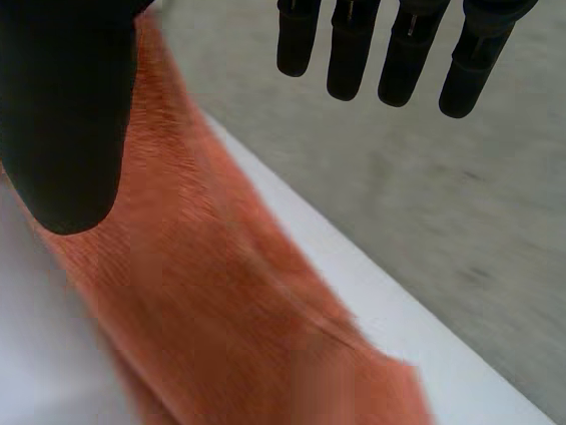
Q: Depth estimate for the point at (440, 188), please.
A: ~50.1 centimeters.
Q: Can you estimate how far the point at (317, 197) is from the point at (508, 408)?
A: ~34.9 centimeters.
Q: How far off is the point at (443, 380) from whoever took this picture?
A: ~36.4 centimeters.
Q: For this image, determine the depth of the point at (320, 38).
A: ~60.4 centimeters.
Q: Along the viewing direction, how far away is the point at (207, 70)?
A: ~74.2 centimeters.
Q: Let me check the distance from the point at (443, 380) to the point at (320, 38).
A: ~49.6 centimeters.
